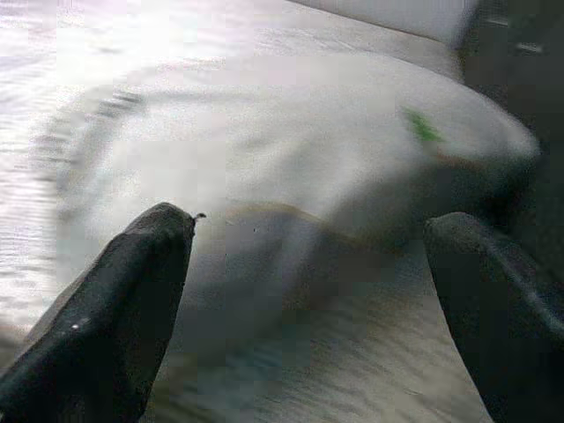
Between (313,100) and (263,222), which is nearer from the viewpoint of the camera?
(263,222)

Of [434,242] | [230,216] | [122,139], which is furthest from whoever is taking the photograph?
[122,139]

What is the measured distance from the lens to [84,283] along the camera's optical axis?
0.062m

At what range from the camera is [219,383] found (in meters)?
0.284

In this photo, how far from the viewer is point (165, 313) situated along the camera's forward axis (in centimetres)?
8.0

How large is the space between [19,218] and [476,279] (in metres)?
0.436

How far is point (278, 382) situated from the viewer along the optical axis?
29.3cm

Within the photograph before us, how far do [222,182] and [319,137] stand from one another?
9.1cm

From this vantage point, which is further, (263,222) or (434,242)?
(263,222)

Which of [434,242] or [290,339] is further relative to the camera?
[290,339]

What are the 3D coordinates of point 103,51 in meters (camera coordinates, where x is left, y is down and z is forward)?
(0.366, -0.319, 0.729)

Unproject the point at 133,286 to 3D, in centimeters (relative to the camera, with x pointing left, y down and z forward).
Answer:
(2.6, 1.4, 6.3)

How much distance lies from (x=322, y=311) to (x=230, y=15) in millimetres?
967

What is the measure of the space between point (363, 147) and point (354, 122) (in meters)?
0.027

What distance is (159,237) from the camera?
0.246 ft

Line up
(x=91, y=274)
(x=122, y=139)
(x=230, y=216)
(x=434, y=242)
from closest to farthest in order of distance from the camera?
1. (x=91, y=274)
2. (x=434, y=242)
3. (x=230, y=216)
4. (x=122, y=139)

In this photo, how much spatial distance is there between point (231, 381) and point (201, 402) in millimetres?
27

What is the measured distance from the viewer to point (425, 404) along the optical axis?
30.3cm

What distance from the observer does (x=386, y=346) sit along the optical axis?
1.106ft

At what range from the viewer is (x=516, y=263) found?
6.8 centimetres

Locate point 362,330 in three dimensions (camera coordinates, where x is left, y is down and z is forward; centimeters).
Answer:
(-7.7, 11.8, 34.4)

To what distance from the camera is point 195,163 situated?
0.849 feet

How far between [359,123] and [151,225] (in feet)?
0.851
